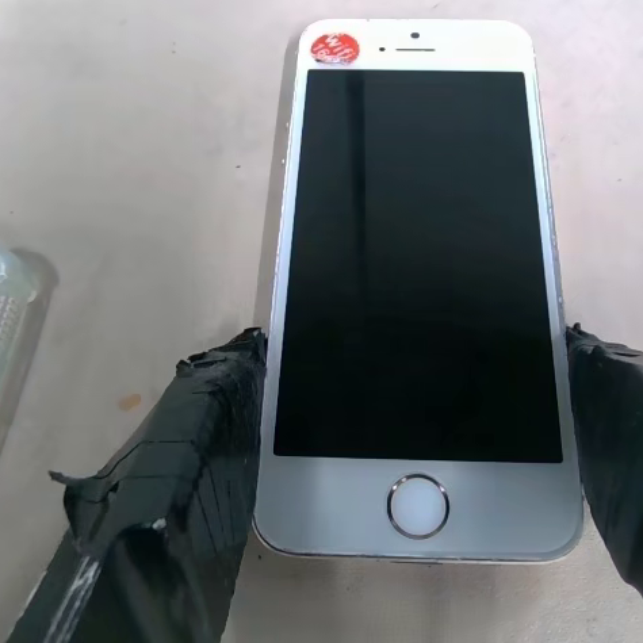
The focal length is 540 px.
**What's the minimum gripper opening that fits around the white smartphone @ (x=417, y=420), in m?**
0.054 m.

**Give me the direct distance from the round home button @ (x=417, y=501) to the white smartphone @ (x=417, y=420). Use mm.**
13 mm.

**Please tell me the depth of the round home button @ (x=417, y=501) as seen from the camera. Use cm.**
8.8 cm.

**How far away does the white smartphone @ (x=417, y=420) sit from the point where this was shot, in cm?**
9.3 cm.

